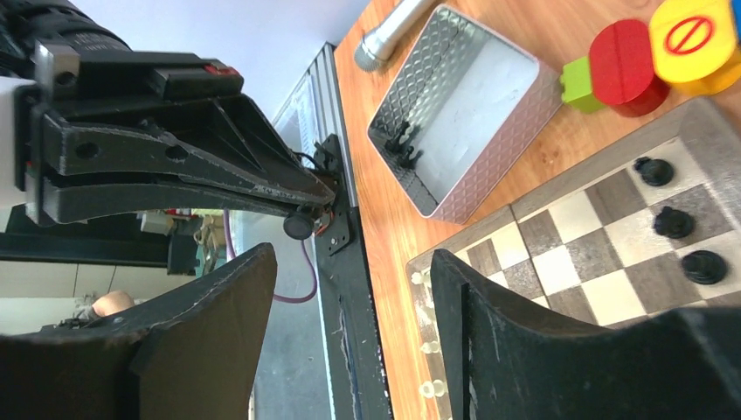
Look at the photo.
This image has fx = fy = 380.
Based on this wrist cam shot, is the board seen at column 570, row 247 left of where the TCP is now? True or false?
False
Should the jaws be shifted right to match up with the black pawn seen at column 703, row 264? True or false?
True
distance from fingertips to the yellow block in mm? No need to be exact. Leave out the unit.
259
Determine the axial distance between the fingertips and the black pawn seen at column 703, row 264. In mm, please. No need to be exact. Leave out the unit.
28
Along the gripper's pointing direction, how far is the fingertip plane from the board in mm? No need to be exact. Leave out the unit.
74
